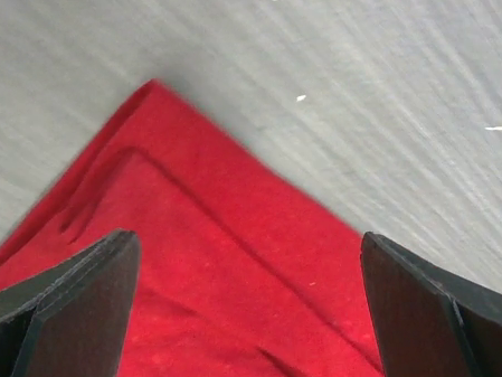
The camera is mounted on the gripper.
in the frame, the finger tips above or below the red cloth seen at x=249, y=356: Above.
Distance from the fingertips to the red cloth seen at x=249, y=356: 160 mm.
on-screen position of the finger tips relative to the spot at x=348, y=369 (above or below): Above.
